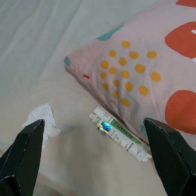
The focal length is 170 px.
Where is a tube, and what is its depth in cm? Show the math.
Location: (120, 133)
Edge pixels: (92, 111), (148, 159)
Span in the image = √((148 − 92)² + (159 − 111)²) = 74 px
True span ≈ 13.9 cm
Distance = focal length × true span / span in the image = 170 × 13.9 / 74 = 31.9 cm
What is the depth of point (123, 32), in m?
0.285
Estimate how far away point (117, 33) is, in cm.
29.0
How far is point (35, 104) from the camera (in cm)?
41.2
